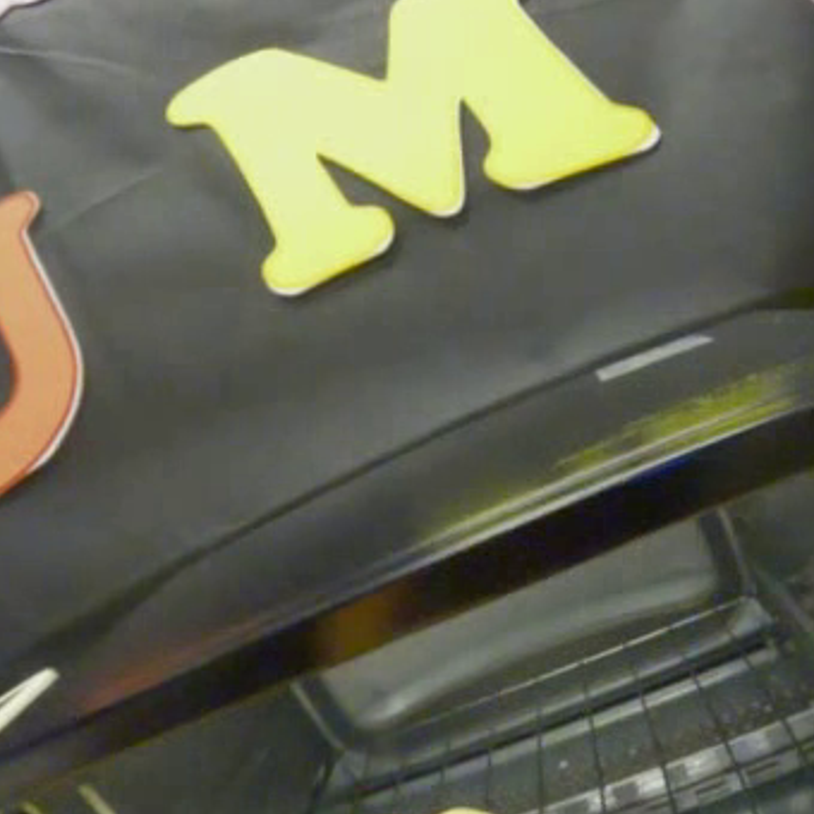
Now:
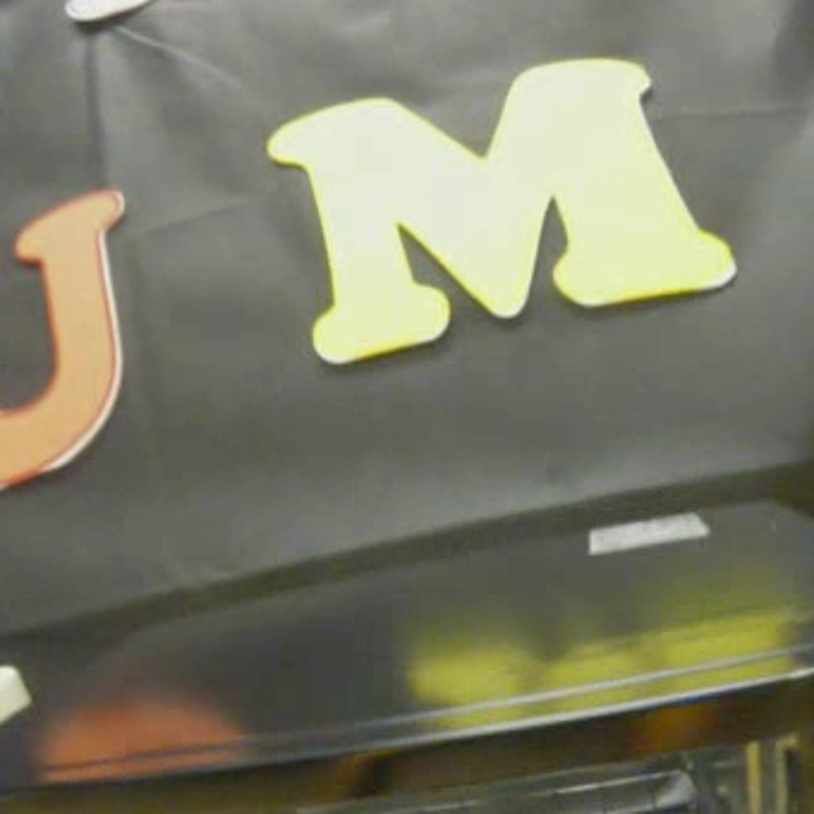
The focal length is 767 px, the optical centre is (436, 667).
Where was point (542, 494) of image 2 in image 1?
[531, 372]
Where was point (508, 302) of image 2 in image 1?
[447, 202]
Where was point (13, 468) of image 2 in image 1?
out of view
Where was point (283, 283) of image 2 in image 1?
[219, 235]
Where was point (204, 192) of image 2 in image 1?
[115, 171]
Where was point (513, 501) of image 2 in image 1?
[504, 384]
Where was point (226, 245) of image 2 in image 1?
[151, 214]
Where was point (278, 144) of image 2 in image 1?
[176, 111]
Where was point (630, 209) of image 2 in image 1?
[541, 96]
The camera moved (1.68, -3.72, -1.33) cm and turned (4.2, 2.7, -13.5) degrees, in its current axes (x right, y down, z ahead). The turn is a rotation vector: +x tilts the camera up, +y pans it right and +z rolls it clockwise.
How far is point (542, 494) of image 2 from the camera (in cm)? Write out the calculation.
Match in image 1: (531, 372)
Lens distortion: too large to triangulate
Depth ≈ 57.8 cm
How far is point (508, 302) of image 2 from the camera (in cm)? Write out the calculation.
Match in image 1: (447, 202)
Lens distortion: too large to triangulate
Depth ≈ 55.2 cm
